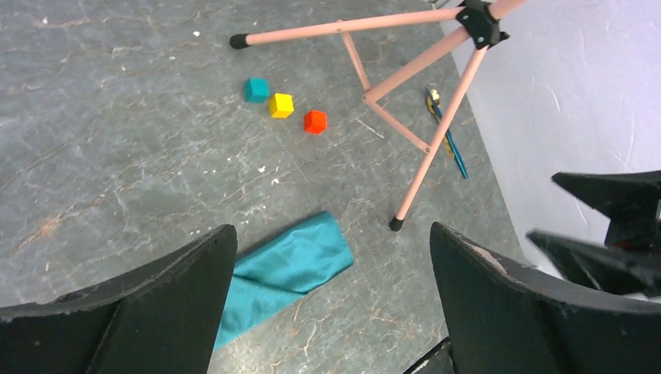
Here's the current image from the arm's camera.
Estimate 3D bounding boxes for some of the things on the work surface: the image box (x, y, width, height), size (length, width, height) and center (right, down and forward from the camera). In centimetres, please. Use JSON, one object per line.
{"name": "teal cube", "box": [244, 77, 26, 26], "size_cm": [2.8, 2.7, 2.6], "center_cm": [-10.6, -13.2, 46.7]}
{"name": "yellow cube", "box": [269, 93, 25, 25], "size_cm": [2.8, 2.7, 2.6], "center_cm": [-7.3, -11.4, 48.5]}
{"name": "red cube", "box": [304, 110, 23, 25], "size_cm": [2.7, 2.6, 2.6], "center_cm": [-2.5, -9.6, 51.3]}

